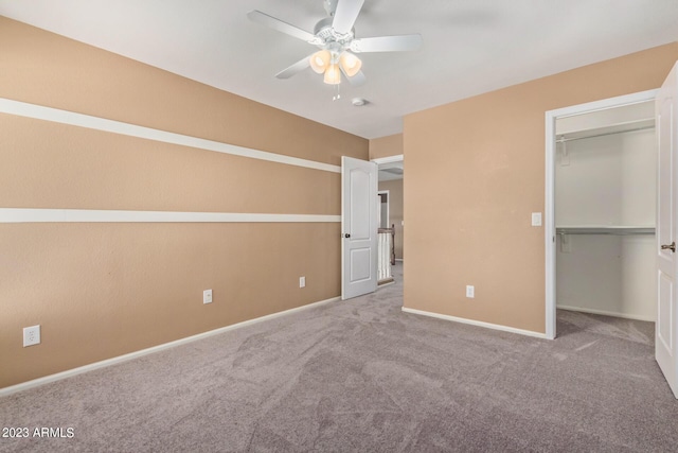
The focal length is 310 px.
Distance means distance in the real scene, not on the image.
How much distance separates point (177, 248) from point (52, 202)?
3.03 feet

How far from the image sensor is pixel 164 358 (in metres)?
2.53

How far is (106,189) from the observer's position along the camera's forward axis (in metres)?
2.41

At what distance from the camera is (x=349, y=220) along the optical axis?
14.4 feet

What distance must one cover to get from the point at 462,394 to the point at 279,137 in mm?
3123

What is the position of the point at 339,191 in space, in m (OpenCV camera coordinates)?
(0.01, -0.51, 4.42)

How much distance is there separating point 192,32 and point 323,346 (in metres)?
2.68

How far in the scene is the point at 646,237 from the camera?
11.1 ft

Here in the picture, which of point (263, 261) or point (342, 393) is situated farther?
point (263, 261)

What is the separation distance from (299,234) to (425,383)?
2.33 metres

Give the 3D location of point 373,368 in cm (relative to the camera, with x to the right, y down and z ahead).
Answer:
(26, 107, 230)

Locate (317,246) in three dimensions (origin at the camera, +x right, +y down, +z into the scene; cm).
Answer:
(-29, 27, 412)

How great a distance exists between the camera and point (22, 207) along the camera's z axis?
6.77 feet

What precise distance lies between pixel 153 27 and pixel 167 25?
0.11 m

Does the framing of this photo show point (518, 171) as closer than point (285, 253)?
Yes

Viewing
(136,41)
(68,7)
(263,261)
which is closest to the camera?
(68,7)

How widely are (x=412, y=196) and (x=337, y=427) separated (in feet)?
9.04

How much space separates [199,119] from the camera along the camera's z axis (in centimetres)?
295

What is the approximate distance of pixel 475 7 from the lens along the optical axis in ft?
6.33

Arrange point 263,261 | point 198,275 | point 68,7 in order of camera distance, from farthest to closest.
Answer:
point 263,261 > point 198,275 > point 68,7

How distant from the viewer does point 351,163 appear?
14.4 feet

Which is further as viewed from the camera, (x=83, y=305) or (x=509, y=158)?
(x=509, y=158)

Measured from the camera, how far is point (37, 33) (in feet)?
6.97
